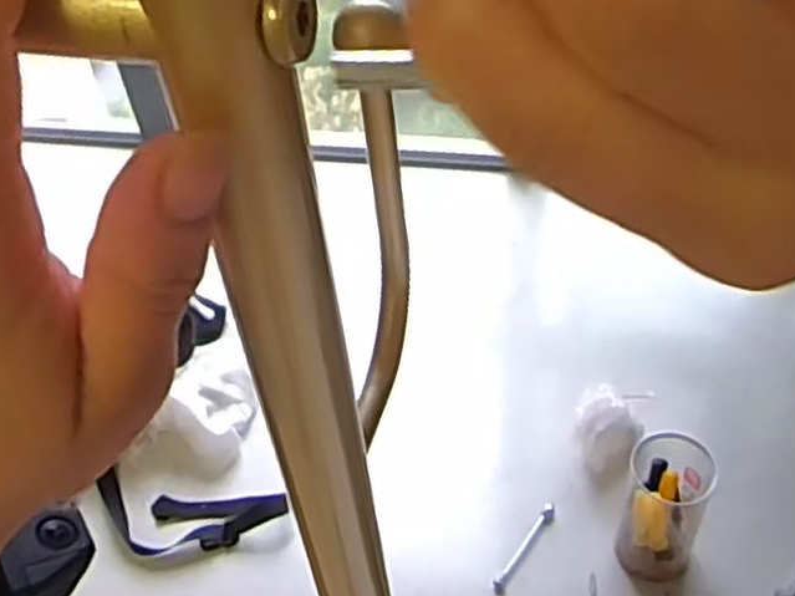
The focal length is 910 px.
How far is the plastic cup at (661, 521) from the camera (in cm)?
99.9
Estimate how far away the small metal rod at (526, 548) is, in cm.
106.5
